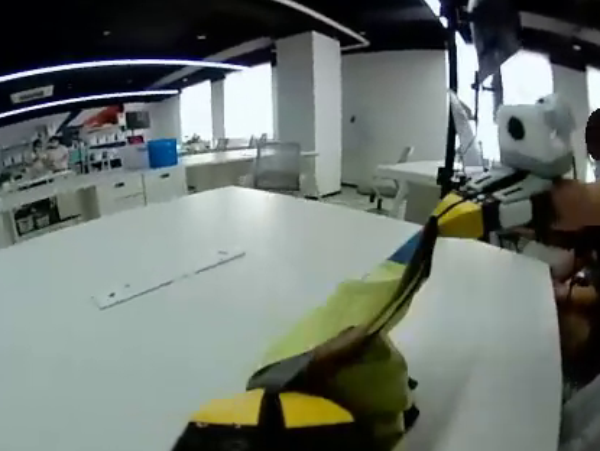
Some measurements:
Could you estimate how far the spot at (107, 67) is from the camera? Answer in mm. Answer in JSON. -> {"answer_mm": 4510}
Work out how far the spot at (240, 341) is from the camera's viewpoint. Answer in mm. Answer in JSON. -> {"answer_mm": 333}
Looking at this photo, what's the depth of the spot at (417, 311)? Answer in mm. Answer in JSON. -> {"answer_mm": 402}
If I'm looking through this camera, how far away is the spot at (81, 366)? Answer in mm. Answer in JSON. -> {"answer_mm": 257}
